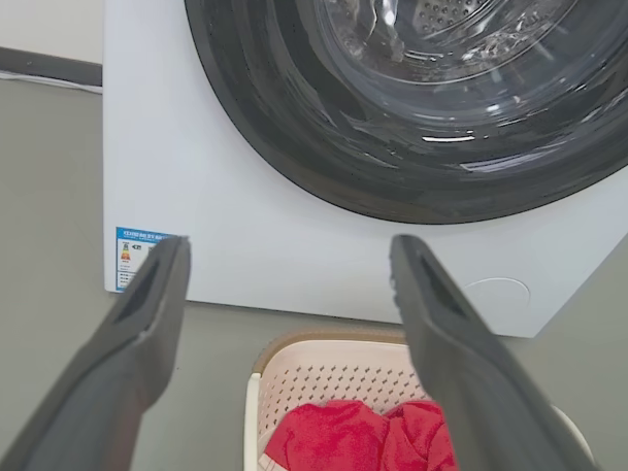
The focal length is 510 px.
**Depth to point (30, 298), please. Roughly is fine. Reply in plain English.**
From where the picture was taken, point (30, 298) is about 61 centimeters away.

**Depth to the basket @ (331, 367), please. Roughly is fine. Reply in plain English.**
From where the picture was taken, the basket @ (331, 367) is about 55 centimeters away.

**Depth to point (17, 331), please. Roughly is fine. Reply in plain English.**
From where the picture was taken, point (17, 331) is about 58 centimeters away.

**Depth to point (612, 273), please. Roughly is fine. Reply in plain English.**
From where the picture was taken, point (612, 273) is about 90 centimeters away.

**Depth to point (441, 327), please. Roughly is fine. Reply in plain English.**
From where the picture was taken, point (441, 327) is about 8 centimeters away.

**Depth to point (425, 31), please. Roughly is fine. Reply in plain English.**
From where the picture was taken, point (425, 31) is about 46 centimeters away.

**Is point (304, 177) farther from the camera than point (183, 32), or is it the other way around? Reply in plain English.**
Of point (304, 177) and point (183, 32), the one sitting further away is point (304, 177).

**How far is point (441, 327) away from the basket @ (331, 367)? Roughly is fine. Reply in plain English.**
The actual distance between point (441, 327) and the basket @ (331, 367) is close to 48 centimeters.

